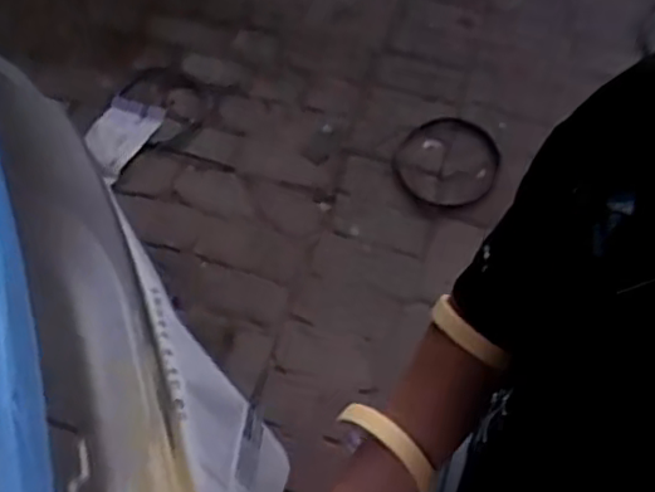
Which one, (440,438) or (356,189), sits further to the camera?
(356,189)

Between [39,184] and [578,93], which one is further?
[578,93]

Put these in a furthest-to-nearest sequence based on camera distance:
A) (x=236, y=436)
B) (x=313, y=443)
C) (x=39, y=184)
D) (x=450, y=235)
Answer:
(x=450, y=235) → (x=313, y=443) → (x=236, y=436) → (x=39, y=184)

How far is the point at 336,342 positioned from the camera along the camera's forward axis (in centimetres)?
165.9

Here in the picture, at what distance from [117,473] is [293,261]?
1.120 metres

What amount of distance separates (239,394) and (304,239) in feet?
2.545

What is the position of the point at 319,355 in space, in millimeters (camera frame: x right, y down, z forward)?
(-15, 236, 1644)

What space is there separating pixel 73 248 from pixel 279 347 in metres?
0.929

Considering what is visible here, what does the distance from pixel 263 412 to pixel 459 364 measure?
1132mm

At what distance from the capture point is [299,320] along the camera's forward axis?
1.678m

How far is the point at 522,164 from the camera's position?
6.448 ft

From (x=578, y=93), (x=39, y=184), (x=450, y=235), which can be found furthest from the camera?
(x=578, y=93)

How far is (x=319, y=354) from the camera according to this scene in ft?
5.391

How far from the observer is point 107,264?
0.781 m

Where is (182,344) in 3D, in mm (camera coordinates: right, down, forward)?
(-177, 121, 955)

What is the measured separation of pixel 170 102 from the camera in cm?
195.4

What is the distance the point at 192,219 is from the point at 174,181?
11.4cm

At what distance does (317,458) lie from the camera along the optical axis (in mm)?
1539

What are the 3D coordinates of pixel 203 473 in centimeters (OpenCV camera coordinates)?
(-14.1, 25.9, 88.0)

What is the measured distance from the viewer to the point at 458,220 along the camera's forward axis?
6.063 ft

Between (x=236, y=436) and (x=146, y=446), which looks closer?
(x=146, y=446)

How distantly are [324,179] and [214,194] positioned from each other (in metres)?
0.269

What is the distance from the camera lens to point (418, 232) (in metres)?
1.821
